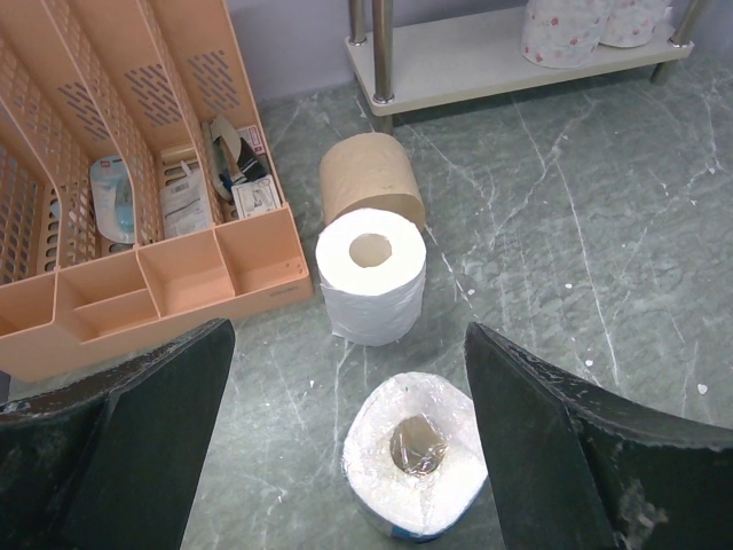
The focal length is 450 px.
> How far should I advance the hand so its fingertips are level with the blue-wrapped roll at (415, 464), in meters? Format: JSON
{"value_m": 0.020}
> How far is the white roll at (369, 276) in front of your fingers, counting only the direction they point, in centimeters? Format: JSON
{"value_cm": 18.5}
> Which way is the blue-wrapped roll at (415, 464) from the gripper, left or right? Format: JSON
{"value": "right"}
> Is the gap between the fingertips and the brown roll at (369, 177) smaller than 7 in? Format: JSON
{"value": false}
